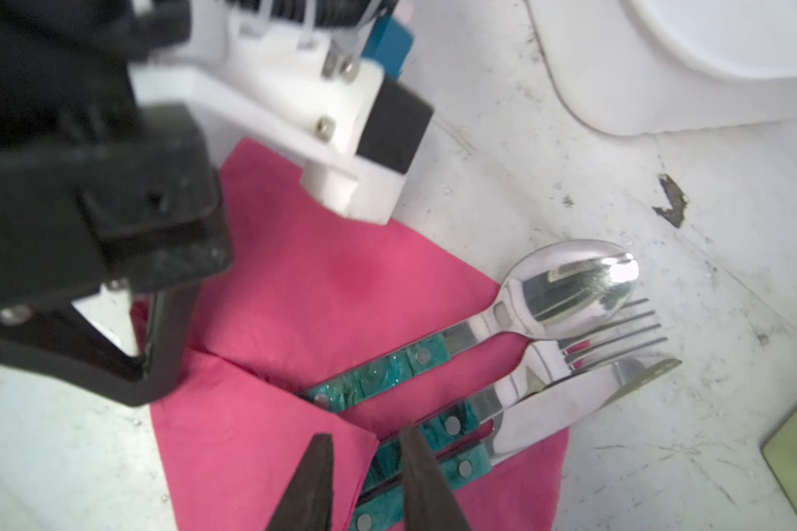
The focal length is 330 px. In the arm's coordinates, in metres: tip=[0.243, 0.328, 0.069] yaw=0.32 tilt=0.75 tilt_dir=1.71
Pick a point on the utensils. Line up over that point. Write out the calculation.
Utensils: at (530, 377)
Going straight down, the gripper lands at: (344, 422)
Gap right in the picture ≈ 0.088 m
Gap up in the picture ≈ 0.014 m
Picture right, in the arm's axes = (cos(yaw), sin(yaw)) = (cos(0.32), sin(0.32)) = (0.949, 0.315)
Picture up, in the arm's axes = (-sin(yaw), cos(yaw)) = (-0.315, 0.949)
Move = gap right · picture right + gap up · picture up = 0.088 · (0.949, 0.315) + 0.014 · (-0.315, 0.949) = (0.079, 0.041) m
Goal = tip + move = (0.243, 0.328) + (0.079, 0.041) = (0.322, 0.369) m
Length of the move = √(0.079² + 0.041²) = 0.089 m
Lined up to begin with (within 0.02 m)? 0.089 ≥ 0.02, so no
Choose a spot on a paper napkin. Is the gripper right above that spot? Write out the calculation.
Paper napkin: at (306, 279)
Going straight down, the gripper lands at: (344, 422)
Gap right in the picture ≈ -0.017 m
Gap up in the picture ≈ 0.055 m
Picture right, in the arm's axes = (cos(yaw), sin(yaw)) = (cos(0.32), sin(0.32)) = (0.949, 0.315)
Picture up, in the arm's axes = (-sin(yaw), cos(yaw)) = (-0.315, 0.949)
Move = gap right · picture right + gap up · picture up = -0.017 · (0.949, 0.315) + 0.055 · (-0.315, 0.949) = (-0.033, 0.047) m
Goal = tip + move = (0.243, 0.328) + (-0.033, 0.047) = (0.210, 0.375) m
Length of the move = √((-0.033)² + 0.047²) = 0.057 m
Lined up (within 0.02 m)? 0.057 ≥ 0.02, so no
